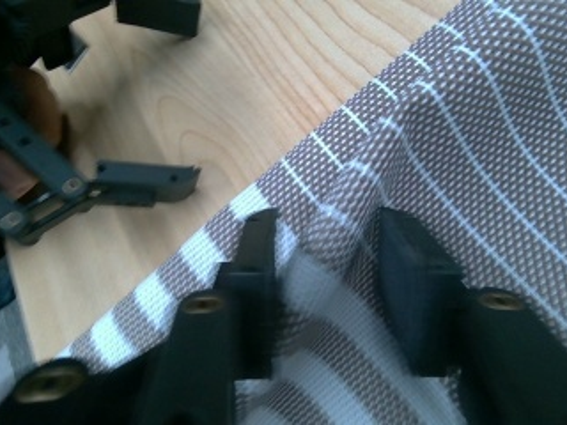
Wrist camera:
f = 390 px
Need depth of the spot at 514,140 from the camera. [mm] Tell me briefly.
The scene depth at the spot at 514,140 is 97 millimetres.
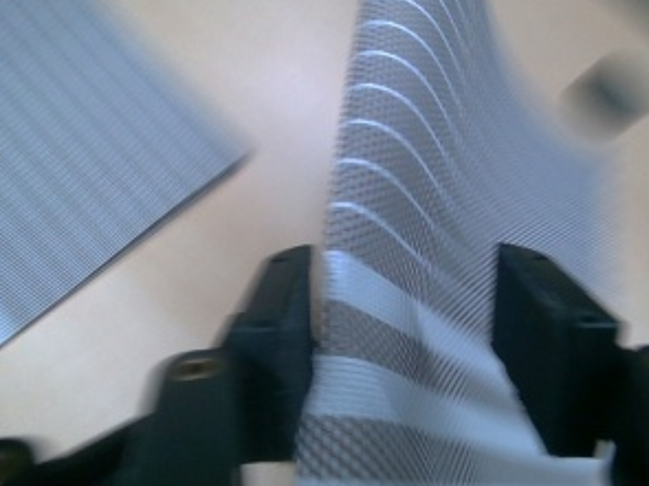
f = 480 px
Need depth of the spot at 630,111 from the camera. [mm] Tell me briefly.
The scene depth at the spot at 630,111 is 347 millimetres.
